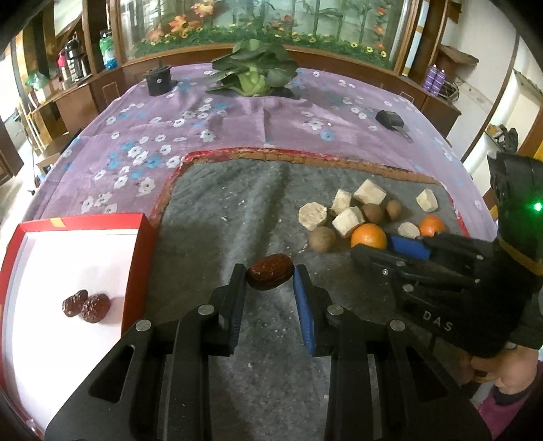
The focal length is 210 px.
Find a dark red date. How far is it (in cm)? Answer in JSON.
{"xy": [270, 276], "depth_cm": 11.2}
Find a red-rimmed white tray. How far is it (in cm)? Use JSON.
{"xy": [135, 258], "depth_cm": 12.3}
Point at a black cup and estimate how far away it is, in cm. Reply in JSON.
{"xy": [158, 79], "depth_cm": 32.7}
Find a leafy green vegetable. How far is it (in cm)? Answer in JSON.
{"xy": [253, 73], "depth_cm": 29.5}
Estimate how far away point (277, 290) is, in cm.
15.0
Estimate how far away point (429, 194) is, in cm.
20.8
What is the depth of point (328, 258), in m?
0.17
